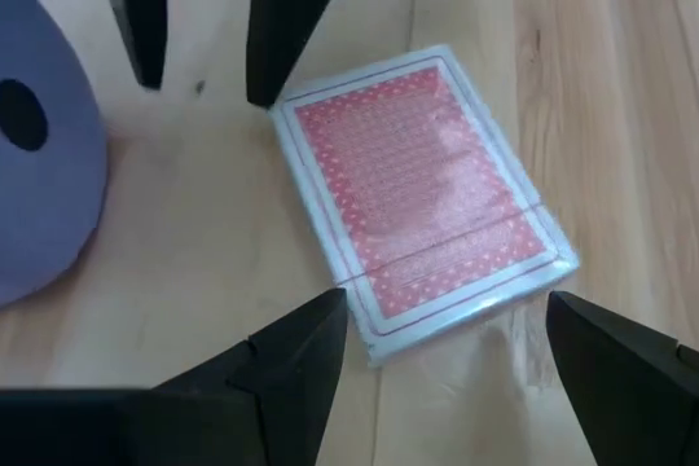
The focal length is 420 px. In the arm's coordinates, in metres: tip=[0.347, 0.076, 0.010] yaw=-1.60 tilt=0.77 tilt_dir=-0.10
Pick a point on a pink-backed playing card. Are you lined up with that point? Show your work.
Pink-backed playing card: at (444, 241)
Where the gripper would land if it went straight down: (446, 312)
Gap right in the picture ≈ -0.001 m
Gap up in the picture ≈ 0.021 m
Picture right, in the arm's axes = (cos(yaw), sin(yaw)) = (cos(-1.60), sin(-1.60)) = (-0.029, -1.000)
Picture up, in the arm's axes = (-sin(yaw), cos(yaw)) = (1.000, -0.029)
Move = gap right × picture right + gap up × picture up = -0.001 × (-0.029, -1.000) + 0.021 × (1.000, -0.029) = (0.021, 0.000) m
Target = tip + move = (0.347, 0.076) + (0.021, 0.000) = (0.368, 0.076) m
Distance to move = √(0.021² + 0.000²) = 0.021 m
Lined up (within 0.02 m)? 0.021 ≥ 0.02, so no
